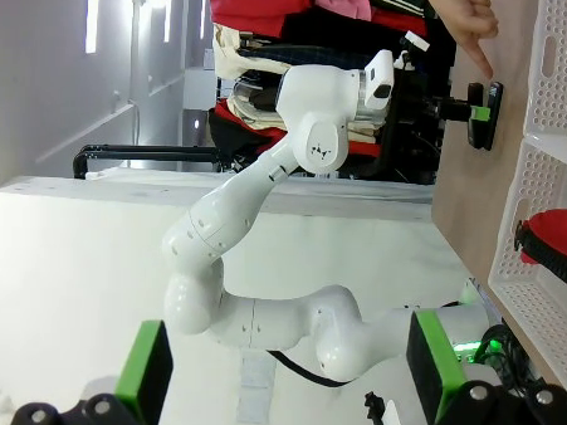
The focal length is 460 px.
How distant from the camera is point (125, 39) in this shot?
3.530 metres

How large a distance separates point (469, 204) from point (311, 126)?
35.6 centimetres

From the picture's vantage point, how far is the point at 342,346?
86.3cm

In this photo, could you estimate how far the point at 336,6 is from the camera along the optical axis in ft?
5.450

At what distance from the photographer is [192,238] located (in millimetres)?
723

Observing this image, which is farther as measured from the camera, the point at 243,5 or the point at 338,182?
the point at 338,182

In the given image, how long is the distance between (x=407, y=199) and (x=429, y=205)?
0.107 metres

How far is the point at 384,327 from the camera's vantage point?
0.918m

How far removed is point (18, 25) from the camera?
6.265 ft

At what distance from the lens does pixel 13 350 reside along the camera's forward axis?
2229mm

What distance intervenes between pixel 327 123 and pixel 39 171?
2284mm

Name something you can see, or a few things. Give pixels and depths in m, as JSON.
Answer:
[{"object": "baskets", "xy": [565, 37], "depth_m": 0.455}]

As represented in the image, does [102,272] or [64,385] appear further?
[64,385]

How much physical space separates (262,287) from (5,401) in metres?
1.974

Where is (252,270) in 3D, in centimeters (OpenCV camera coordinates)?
(-13.4, 25.0, 193.2)

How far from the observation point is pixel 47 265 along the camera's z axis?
201.5 cm

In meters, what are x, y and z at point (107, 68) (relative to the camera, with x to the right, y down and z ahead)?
(-1.368, -1.106, 3.237)
